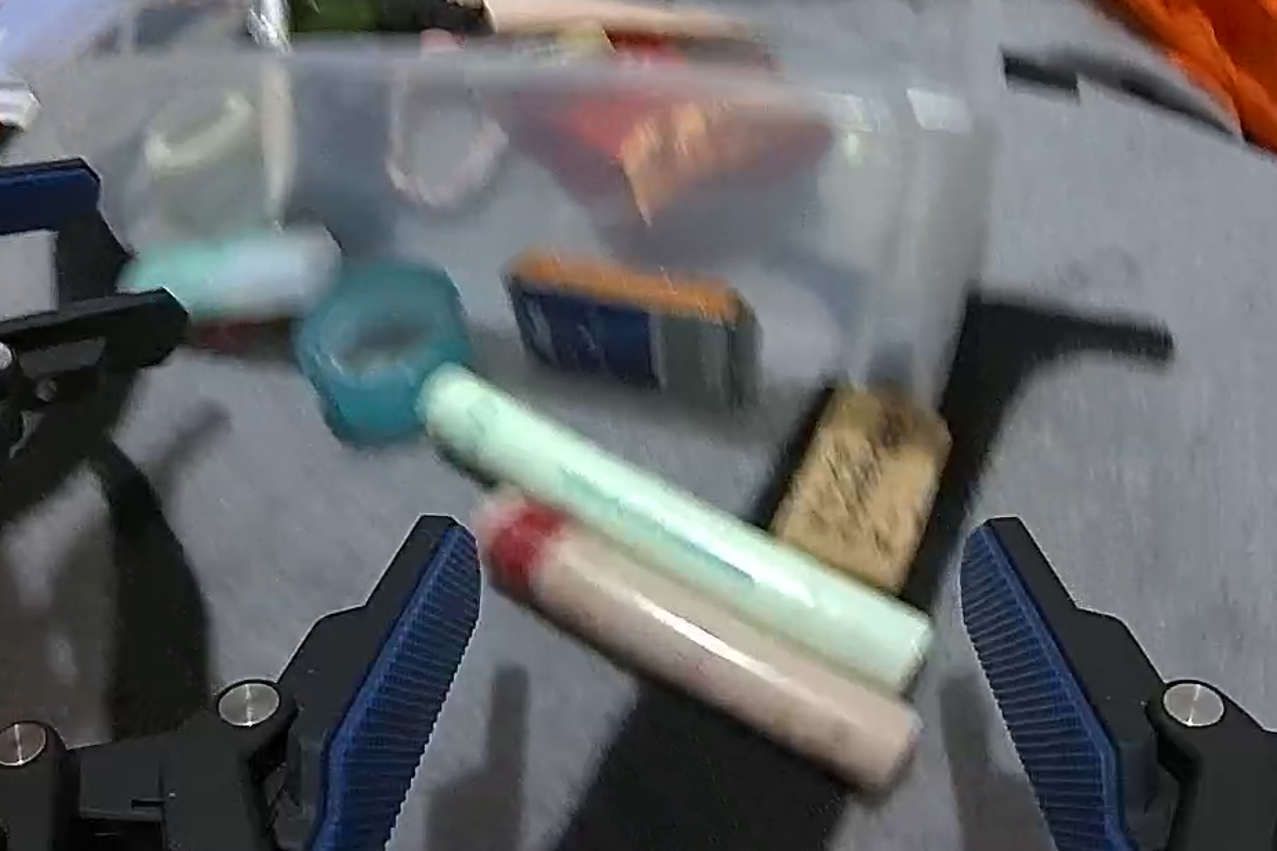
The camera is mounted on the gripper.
[request] Tell me whether the blue packet located at <635, 330> needs to go down or up in the image to reach the pale green tube located at <683, 509>.
(a) up (b) down
[reply] b
[request] Toward the beige tube located at <704, 647> in the image: is the pale green tube located at <683, 509> moved up or down?
(a) down (b) up
[reply] a
